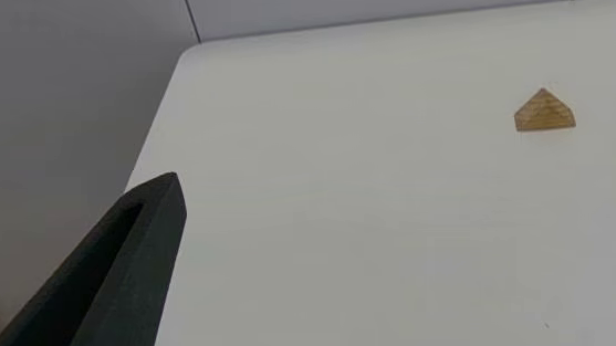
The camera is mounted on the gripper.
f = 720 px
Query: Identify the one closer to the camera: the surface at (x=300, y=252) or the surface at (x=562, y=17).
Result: The surface at (x=300, y=252).
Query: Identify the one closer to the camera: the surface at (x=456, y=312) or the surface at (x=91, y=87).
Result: The surface at (x=456, y=312).
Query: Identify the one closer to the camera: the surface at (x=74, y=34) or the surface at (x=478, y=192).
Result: The surface at (x=478, y=192).
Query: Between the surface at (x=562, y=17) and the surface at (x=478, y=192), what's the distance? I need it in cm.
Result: 27.9 cm.
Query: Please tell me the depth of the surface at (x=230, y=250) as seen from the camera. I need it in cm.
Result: 52.0 cm.
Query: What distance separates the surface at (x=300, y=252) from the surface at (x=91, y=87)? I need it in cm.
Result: 43.7 cm.
